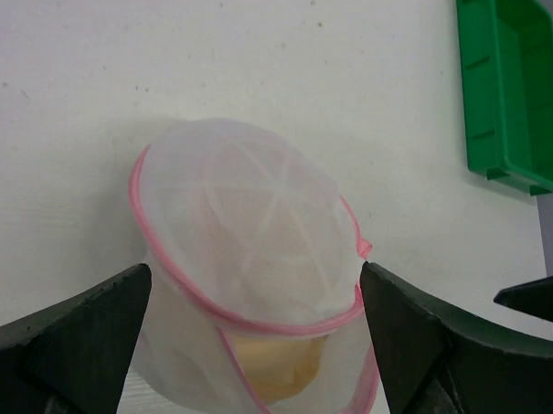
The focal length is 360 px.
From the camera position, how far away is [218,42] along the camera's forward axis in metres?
0.34

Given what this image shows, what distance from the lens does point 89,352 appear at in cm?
9.7

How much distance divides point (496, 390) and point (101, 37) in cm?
32.8

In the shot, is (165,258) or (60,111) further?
(60,111)

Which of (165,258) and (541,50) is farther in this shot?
(541,50)

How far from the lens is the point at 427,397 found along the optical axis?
0.09m

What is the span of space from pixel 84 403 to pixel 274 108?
31.3cm

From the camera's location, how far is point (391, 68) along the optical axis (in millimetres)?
485

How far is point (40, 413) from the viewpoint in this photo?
77 mm

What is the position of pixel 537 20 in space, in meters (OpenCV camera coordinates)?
(0.518, -0.369, 0.700)

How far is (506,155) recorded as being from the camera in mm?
495

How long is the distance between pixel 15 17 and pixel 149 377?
274 mm

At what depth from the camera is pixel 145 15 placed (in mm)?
306

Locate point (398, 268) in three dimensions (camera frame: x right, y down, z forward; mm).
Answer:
(147, 74, 424)

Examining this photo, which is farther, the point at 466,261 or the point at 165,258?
the point at 466,261

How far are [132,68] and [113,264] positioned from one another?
15.9cm

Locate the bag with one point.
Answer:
[247,237]

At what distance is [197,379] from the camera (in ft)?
0.88

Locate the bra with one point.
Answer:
(276, 357)
